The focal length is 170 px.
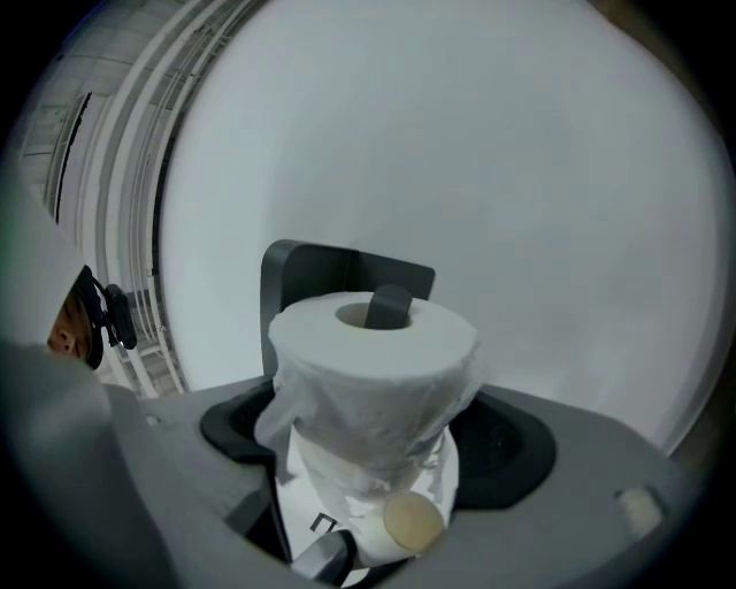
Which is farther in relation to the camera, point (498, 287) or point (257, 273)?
point (257, 273)

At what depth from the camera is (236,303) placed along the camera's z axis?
317mm

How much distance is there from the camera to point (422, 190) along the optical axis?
0.516 ft

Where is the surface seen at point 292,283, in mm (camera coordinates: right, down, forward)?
(-52, -7, 114)

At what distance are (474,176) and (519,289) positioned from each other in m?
0.12

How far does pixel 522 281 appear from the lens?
0.14 metres

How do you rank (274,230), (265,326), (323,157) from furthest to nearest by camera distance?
(274,230) > (323,157) > (265,326)

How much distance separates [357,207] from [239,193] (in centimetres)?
27.1

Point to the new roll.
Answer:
[374,369]

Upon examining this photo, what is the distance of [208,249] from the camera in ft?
1.14

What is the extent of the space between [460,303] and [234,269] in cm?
40.0

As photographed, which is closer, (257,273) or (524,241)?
(524,241)

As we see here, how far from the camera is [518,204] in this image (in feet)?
0.41

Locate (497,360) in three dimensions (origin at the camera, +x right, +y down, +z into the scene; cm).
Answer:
(14.0, 7.2, 15.6)

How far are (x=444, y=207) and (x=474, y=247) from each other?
0.05 m

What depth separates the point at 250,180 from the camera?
0.819 ft

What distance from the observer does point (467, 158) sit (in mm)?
134

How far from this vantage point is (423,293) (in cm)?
17.2
